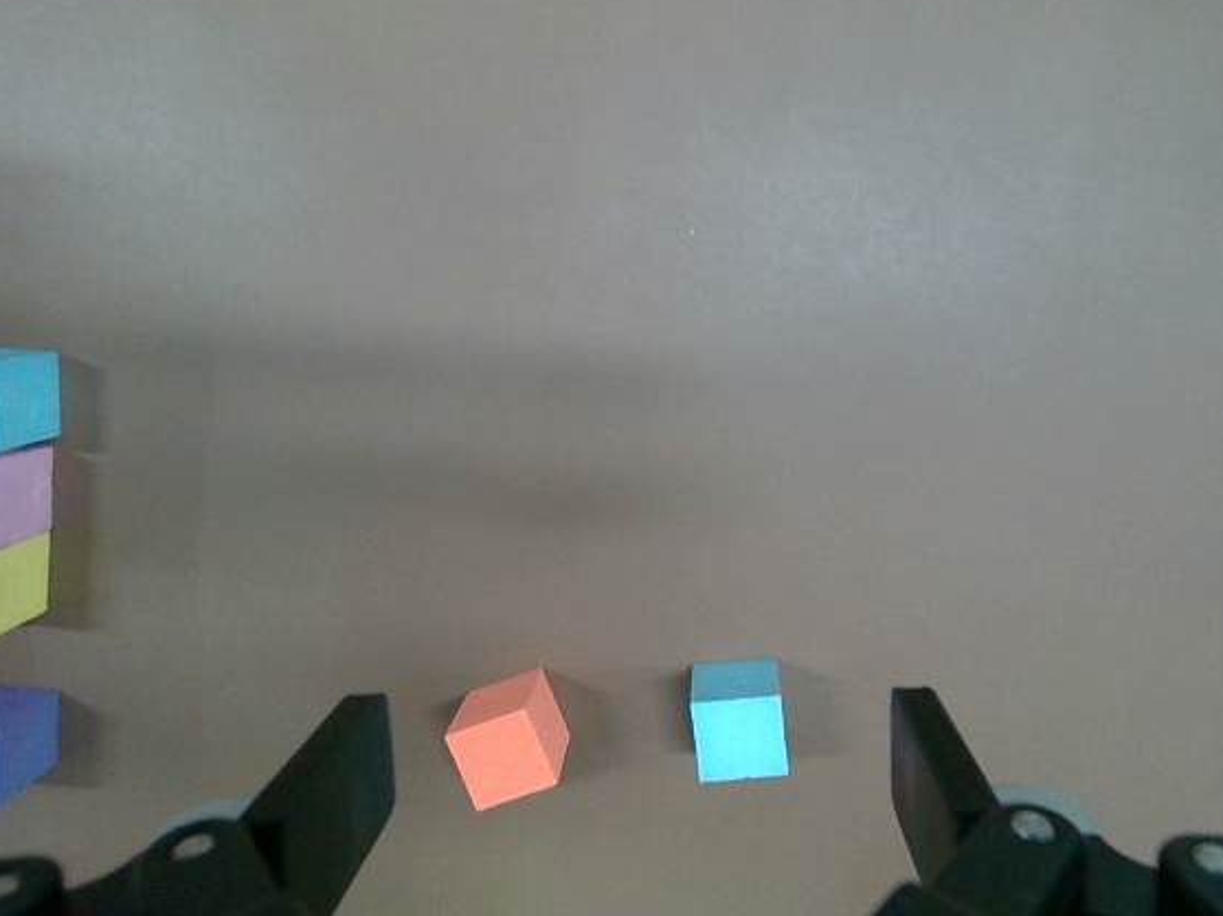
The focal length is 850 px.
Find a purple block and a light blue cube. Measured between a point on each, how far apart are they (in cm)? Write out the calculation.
Purple block: pixel (23, 499), depth ~ 58.0 cm
Light blue cube: pixel (734, 697), depth ~ 57.4 cm
Difference in the image plane ~ 50.8 cm
Depth difference = 58.0 - 57.4 = 0.6 cm
Total distance = sqrt(difference in the image plane**2 + depth difference**2) = sqrt(50.8**2 + 0.6**2) = 50.8 cm
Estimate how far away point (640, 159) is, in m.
0.571
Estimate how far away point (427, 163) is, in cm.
57.3
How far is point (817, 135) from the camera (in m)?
0.567
